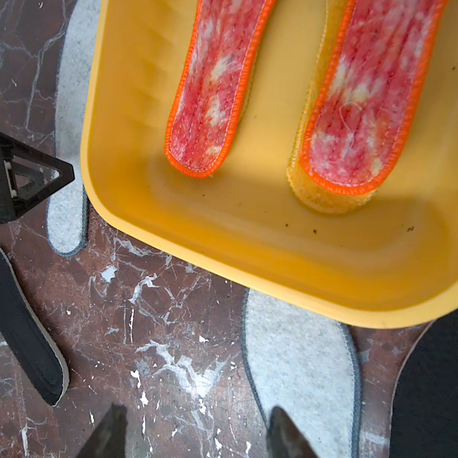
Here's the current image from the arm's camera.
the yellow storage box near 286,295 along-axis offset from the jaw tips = 74 mm.
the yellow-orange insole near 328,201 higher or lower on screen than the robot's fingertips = Higher.
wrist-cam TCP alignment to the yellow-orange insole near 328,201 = Right by 90 mm / up by 19 mm.
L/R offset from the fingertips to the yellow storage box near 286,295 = Right by 49 mm.
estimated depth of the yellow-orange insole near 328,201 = 208 mm.
